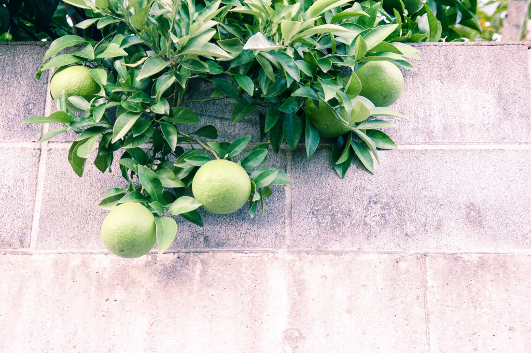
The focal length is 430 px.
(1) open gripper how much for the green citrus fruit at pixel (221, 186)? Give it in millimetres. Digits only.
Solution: 87
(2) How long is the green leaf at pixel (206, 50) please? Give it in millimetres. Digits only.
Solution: 72
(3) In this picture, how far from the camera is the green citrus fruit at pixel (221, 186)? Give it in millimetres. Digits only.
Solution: 620
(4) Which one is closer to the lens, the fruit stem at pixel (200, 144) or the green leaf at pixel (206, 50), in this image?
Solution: green leaf
